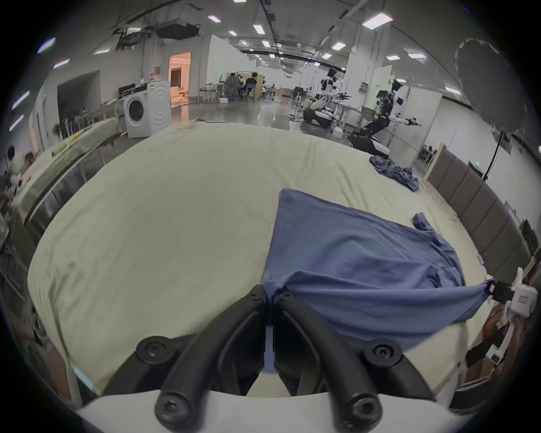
How far away does the shirt @ 367,264 sit from the point where this was shot? Say it as you would aloud. -> two hundred forty-six millimetres
In this image, is the spot at pixel 292,186 over 550 millimetres away from the camera? (Y/N) -> N
Depth reading at the spot at pixel 209,159? Say it as you would aloud. -> four hundred fifty-one millimetres
Is the spot at pixel 355,144 nearer than 1000 millimetres to the camera or not? (Y/N) -> N
How big is the depth gap between the spot at pixel 224,205 and the spot at pixel 224,239? Say it as you would aloud. -> fifty-seven millimetres
Range to the spot at pixel 334,192? Say it as you would aloud. -> four hundred twenty millimetres
